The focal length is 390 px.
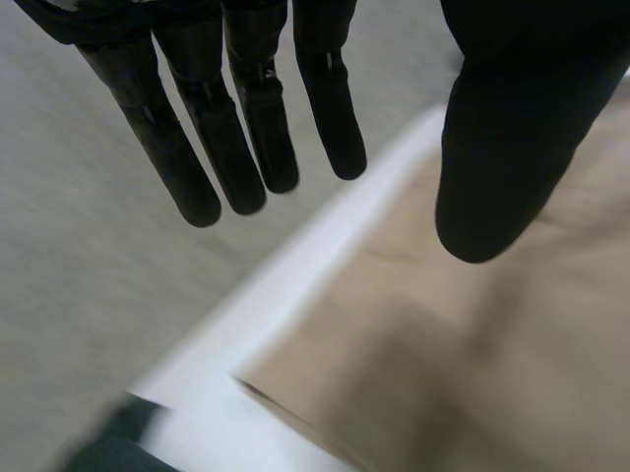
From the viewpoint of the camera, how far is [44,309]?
1.879ft

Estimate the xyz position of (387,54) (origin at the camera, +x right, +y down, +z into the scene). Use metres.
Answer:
(0.167, -0.434, 0.901)

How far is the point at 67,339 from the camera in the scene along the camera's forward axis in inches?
23.07

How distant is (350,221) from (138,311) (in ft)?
1.245

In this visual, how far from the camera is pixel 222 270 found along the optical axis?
2.315ft

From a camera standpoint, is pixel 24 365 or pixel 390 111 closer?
pixel 24 365

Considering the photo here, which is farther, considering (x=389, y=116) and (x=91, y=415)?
(x=389, y=116)

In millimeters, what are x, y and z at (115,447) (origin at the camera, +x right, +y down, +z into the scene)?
(-201, 210, 385)

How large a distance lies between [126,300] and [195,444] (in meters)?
0.335

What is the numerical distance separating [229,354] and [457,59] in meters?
0.950

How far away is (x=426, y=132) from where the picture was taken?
0.770 metres

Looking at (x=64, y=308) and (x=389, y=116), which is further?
(x=389, y=116)

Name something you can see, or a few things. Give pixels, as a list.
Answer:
- tan cloth (463, 355)

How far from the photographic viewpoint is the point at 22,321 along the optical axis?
22.02 inches

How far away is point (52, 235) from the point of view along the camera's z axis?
1.899ft

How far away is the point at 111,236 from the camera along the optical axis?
0.618m

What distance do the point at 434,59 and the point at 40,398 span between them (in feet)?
3.519

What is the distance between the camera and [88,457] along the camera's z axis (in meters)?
0.386
